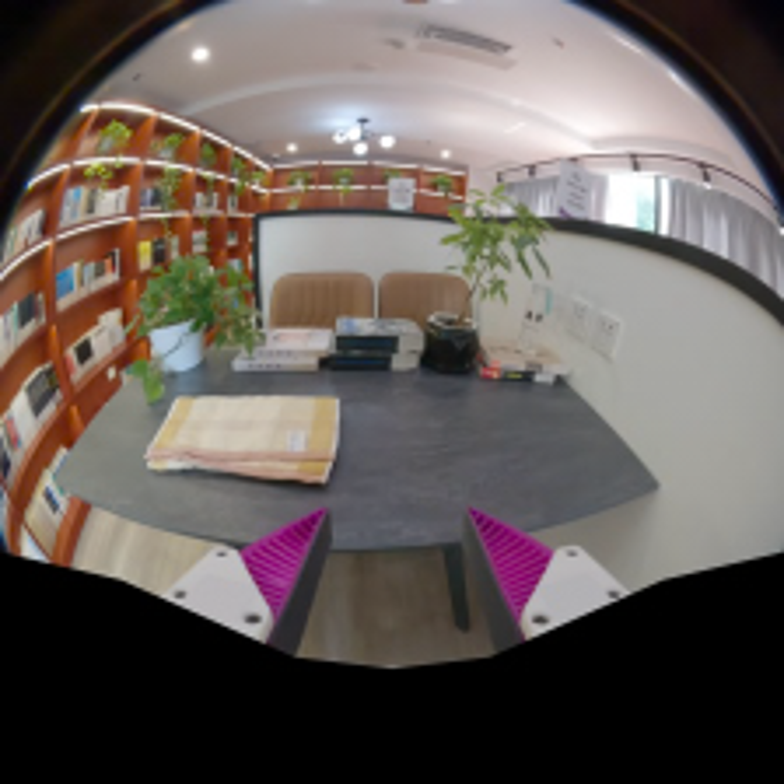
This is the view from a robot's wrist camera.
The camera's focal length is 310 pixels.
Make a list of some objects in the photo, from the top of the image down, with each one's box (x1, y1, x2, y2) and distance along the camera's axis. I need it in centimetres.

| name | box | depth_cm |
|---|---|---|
| ceiling light | [332, 119, 396, 154] | 202.4 |
| green potted plant | [332, 168, 354, 203] | 391.6 |
| green potted plant | [287, 172, 315, 192] | 383.2 |
| green potted plant | [430, 175, 455, 196] | 399.7 |
| green potted plant | [126, 256, 262, 402] | 54.9 |
| brown chair | [378, 273, 469, 329] | 124.1 |
| brown chair | [270, 273, 374, 329] | 111.8 |
| white wall socket | [570, 298, 595, 343] | 65.6 |
| black plant pot | [424, 312, 480, 374] | 70.0 |
| white wall socket | [592, 312, 623, 360] | 57.1 |
| book | [336, 318, 424, 354] | 68.2 |
| white plant pot | [150, 322, 203, 371] | 60.6 |

